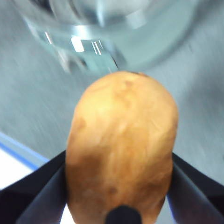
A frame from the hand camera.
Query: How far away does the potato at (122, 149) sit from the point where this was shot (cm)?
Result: That's 8.4 cm.
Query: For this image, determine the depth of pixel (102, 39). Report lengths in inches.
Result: I'd say 8.5 in.
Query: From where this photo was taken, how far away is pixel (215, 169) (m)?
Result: Roughly 0.295 m.
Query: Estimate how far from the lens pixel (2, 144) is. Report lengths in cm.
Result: About 37.2 cm from the camera.
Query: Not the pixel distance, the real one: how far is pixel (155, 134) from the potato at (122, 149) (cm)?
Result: roughly 1.6 cm
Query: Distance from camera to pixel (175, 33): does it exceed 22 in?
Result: no
